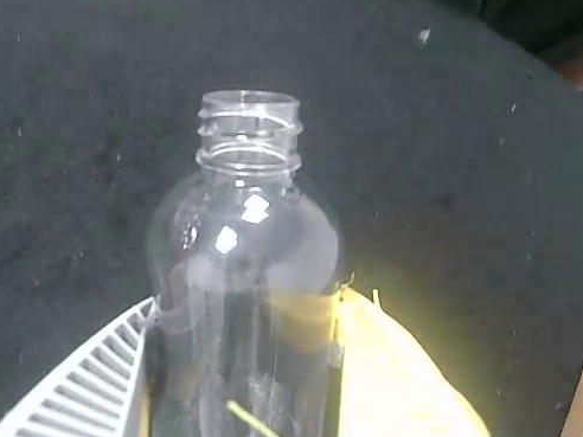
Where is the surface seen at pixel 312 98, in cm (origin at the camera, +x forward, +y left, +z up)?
(30.1, -1.1, 6.6)

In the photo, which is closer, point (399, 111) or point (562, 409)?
point (562, 409)

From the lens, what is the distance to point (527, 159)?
0.327 m

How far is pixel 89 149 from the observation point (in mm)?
241

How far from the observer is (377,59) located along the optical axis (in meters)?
0.340

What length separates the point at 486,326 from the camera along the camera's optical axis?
254 millimetres

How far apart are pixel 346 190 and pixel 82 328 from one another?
14.1 cm

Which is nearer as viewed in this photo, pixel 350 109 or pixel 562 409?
pixel 562 409

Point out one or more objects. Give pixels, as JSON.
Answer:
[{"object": "clear uncapped bottle", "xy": [249, 232]}]

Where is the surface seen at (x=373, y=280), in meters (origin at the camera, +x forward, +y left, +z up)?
(0.248, -0.037, -0.028)

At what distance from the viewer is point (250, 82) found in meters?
0.296

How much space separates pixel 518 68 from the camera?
1.250 ft

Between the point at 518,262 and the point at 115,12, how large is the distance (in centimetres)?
25.2

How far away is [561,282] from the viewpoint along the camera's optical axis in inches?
11.10

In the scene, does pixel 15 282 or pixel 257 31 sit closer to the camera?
pixel 15 282

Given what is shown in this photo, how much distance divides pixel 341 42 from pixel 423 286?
0.167 meters

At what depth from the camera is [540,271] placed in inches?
11.07

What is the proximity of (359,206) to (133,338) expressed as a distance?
0.581 ft
